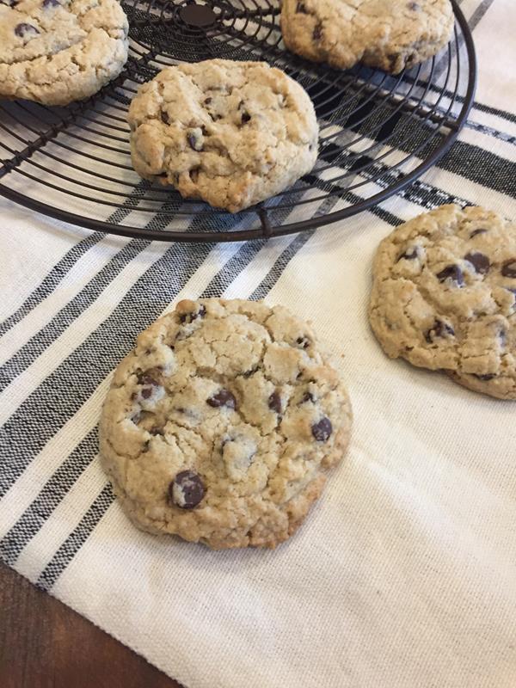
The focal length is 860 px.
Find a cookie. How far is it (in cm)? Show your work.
Location: (224, 424)
Opposite edges: (156, 532), (289, 314)
Apparent span = √((289 - 156)² + (532 - 314)²) = 255 px
Real span ≈ 8.3 cm
Depth = focal length · real span / apparent span = 860 · 8.3 / 255 = 28.0 cm
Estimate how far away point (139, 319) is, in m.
0.32
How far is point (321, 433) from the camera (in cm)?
27.7
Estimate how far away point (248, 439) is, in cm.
27.6
